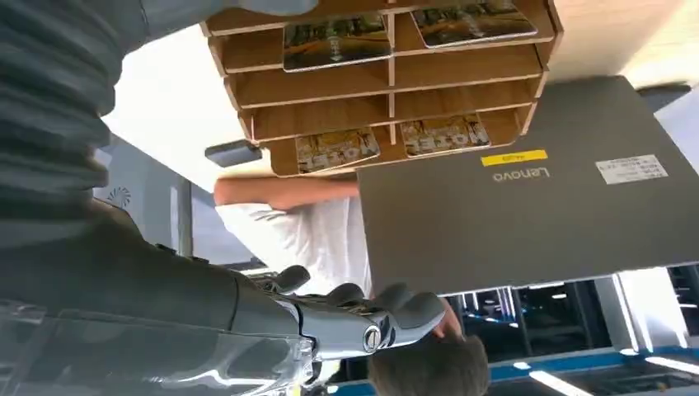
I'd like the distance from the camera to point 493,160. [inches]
Roughly 15.8 inches.
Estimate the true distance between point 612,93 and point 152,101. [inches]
About 21.9 inches apart.
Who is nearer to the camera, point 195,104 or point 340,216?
That would be point 195,104.
